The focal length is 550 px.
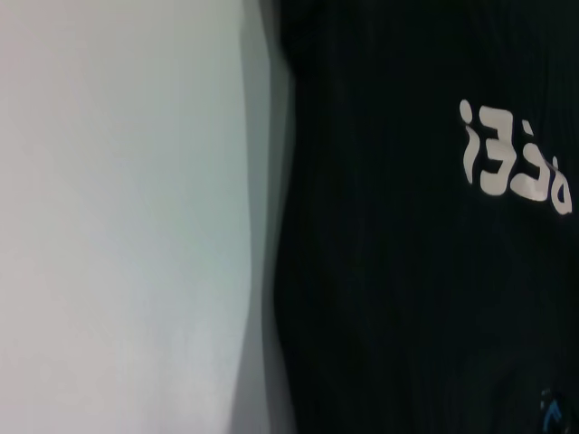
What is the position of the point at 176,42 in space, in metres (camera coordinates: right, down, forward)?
(-0.033, -0.056, 0.173)

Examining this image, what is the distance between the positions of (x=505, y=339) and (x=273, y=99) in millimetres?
212

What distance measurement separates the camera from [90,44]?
15.1 cm

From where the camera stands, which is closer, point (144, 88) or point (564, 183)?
point (144, 88)

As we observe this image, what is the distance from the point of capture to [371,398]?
0.726 feet

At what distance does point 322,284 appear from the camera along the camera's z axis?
7.99 inches

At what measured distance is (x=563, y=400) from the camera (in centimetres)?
38.5

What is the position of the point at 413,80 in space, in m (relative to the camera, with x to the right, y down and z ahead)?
(0.065, -0.070, 0.275)

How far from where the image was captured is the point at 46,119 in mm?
140

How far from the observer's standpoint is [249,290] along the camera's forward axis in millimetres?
184

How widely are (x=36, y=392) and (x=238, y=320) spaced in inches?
2.57

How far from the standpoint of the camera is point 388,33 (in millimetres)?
262

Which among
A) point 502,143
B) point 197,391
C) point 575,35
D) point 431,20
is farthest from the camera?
point 575,35

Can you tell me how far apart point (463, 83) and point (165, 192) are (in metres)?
0.218

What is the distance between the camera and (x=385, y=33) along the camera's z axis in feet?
0.851

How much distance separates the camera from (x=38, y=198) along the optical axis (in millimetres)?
137

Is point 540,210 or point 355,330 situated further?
point 540,210

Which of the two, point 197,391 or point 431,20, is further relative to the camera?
point 431,20

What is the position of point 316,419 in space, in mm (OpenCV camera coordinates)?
(12, 71, 198)

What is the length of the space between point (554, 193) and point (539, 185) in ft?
0.095

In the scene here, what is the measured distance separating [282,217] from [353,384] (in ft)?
0.233

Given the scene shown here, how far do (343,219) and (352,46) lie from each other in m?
0.077

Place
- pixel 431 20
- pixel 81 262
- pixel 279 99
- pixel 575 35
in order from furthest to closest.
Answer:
1. pixel 575 35
2. pixel 431 20
3. pixel 279 99
4. pixel 81 262
